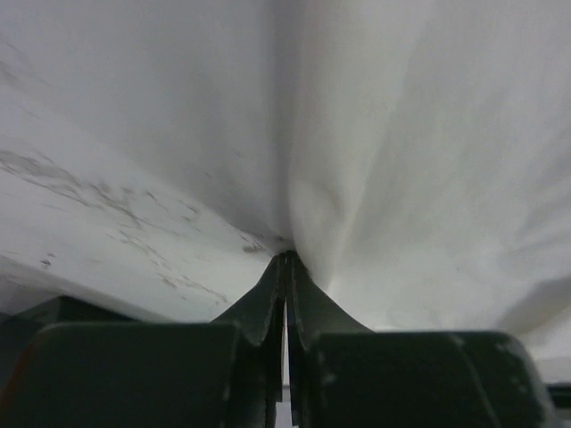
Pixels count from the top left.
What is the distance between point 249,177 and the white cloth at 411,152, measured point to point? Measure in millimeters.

Roughly 47mm.

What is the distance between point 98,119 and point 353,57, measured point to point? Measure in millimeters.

Roughly 70mm.

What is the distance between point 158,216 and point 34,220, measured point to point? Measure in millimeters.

Roughly 62mm.

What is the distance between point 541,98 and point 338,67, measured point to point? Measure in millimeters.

Roughly 43mm.

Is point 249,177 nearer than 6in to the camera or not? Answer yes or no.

Yes.

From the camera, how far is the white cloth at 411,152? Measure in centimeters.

Roughly 8.8cm.

